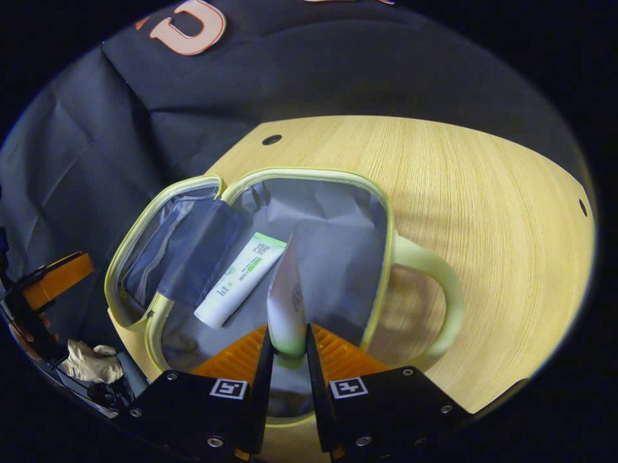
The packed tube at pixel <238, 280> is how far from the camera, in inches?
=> Somewhere near 9.3in.
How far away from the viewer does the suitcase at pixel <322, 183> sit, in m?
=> Its depth is about 0.245m.
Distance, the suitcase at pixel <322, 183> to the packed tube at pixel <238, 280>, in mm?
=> I get 168mm.
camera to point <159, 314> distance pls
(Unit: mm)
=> I'd say 175mm.
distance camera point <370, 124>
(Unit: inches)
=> The depth is 16.0in.
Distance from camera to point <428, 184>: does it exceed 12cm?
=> yes
